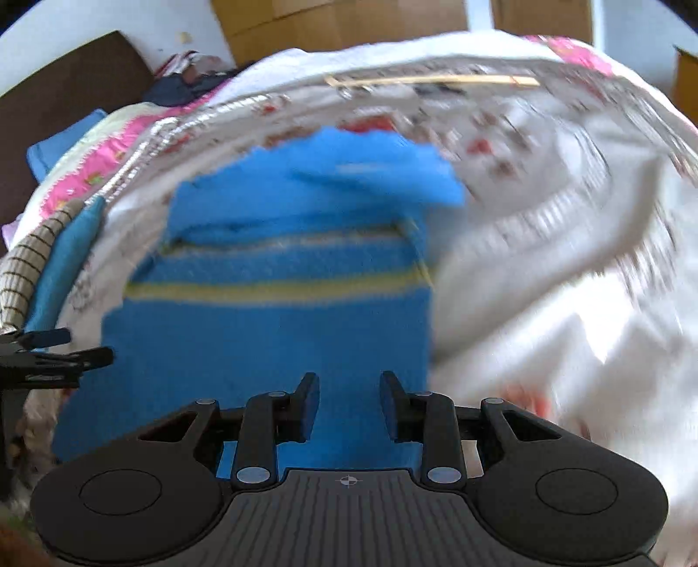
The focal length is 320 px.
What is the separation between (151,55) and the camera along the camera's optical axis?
1157 mm

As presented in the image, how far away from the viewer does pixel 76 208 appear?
0.426 metres

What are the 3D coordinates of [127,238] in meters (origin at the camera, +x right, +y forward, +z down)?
(-0.342, 0.407, -0.097)

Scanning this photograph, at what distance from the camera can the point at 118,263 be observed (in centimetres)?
36.9

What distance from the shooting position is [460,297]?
221 mm

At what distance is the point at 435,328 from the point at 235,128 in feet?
2.109

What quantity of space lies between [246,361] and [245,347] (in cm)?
1.3

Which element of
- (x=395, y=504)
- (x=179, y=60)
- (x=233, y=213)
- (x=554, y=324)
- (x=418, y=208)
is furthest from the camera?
(x=179, y=60)

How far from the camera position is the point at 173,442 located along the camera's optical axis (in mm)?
62

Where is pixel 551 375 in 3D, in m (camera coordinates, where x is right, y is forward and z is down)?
(0.116, 0.158, 0.042)

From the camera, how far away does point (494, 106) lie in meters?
0.357

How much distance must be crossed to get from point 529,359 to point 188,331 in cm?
25.4

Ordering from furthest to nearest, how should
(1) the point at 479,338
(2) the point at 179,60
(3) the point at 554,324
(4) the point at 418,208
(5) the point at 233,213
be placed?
(2) the point at 179,60 > (5) the point at 233,213 > (4) the point at 418,208 > (1) the point at 479,338 > (3) the point at 554,324

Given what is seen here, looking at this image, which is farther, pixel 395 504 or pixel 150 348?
pixel 150 348

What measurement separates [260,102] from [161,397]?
712 millimetres

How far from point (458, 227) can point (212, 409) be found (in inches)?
9.40

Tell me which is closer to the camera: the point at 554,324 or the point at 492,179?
the point at 554,324

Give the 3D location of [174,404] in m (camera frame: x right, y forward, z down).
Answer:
(-0.128, 0.204, 0.075)

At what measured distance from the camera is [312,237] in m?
0.291

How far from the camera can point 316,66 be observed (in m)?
0.836

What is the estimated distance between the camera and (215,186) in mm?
391

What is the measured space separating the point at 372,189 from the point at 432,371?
175mm
